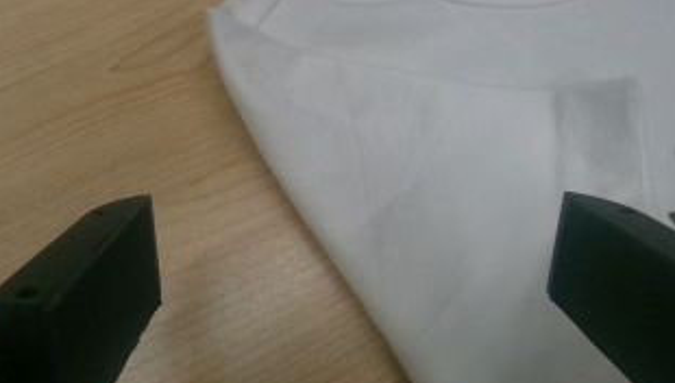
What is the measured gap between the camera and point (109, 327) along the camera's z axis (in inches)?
2.82

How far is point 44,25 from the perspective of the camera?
0.144m

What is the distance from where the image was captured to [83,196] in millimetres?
126

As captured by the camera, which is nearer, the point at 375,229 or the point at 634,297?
the point at 634,297

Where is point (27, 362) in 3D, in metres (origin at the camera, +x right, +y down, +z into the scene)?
(-0.040, 0.022, 0.058)

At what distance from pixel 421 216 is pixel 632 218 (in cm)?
5.7

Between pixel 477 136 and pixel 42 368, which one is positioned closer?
pixel 42 368

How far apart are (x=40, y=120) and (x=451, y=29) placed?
5.24 inches

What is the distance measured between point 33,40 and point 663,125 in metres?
0.201

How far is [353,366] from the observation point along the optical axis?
0.390 feet

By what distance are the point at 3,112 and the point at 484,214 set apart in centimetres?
14.4

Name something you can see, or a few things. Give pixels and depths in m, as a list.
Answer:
- T-shirt [449,146]: 0.144 m

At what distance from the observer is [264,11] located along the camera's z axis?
0.508ft

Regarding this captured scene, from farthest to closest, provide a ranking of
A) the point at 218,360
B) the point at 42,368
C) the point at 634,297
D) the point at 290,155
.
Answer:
the point at 290,155 → the point at 218,360 → the point at 634,297 → the point at 42,368

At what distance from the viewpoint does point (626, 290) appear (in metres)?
0.081

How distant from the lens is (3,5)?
0.476ft

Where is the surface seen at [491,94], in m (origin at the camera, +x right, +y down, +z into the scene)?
(0.048, -0.031, 0.153)

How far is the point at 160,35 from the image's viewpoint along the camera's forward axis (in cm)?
14.7
